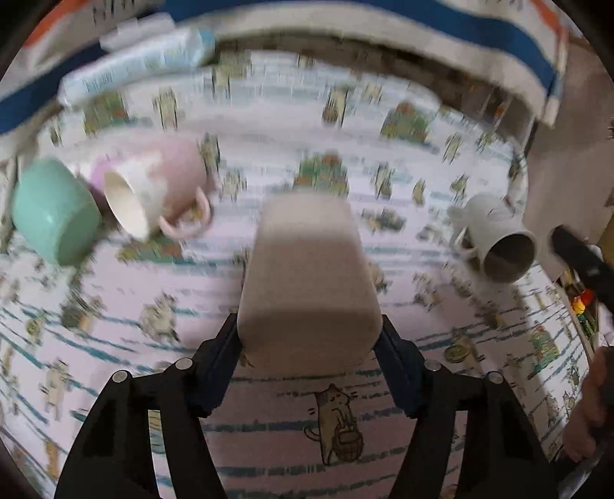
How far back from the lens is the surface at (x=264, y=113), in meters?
0.230
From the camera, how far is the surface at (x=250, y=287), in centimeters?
10.2
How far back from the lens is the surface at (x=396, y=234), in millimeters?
260
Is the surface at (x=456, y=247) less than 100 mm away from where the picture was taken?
No
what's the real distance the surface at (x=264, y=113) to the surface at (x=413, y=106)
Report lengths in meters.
0.188
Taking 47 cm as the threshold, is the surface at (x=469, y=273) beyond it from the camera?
No
